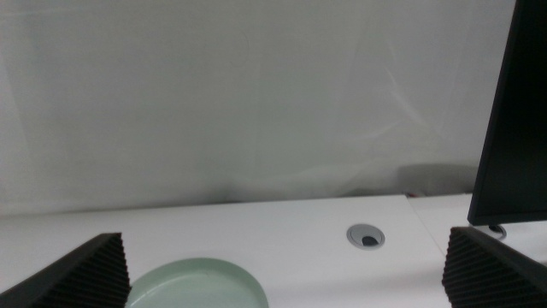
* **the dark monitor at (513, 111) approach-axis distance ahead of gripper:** 31 centimetres
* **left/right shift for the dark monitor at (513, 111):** Right 25 centimetres
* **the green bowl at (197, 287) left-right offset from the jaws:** Left 11 centimetres
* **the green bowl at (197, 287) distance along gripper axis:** 30 centimetres
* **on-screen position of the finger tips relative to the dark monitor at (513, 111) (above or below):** Below
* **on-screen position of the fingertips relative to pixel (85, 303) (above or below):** Above
